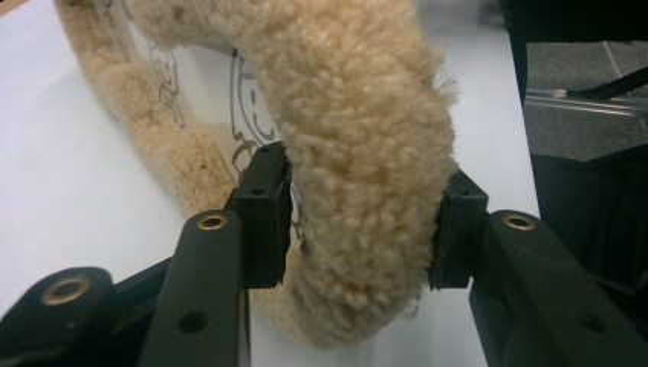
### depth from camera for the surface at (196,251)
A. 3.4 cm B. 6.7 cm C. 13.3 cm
B

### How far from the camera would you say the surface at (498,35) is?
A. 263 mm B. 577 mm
A

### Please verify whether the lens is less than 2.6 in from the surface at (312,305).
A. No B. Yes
A

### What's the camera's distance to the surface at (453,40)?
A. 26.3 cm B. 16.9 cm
A

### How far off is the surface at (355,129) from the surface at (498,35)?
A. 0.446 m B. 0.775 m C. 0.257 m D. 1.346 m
C

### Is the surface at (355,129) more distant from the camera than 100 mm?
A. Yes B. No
B

